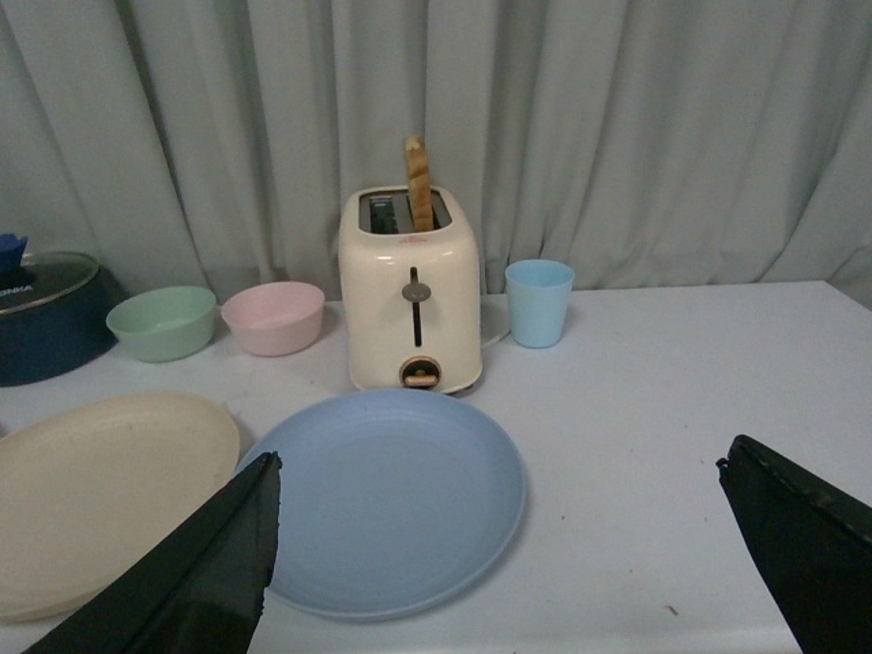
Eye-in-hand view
the green bowl at (170, 333) distance from the blue plate at (403, 487): 336 mm
the toaster at (410, 282) to the beige plate at (101, 477) dist: 311 mm
width of the toaster: 123 mm
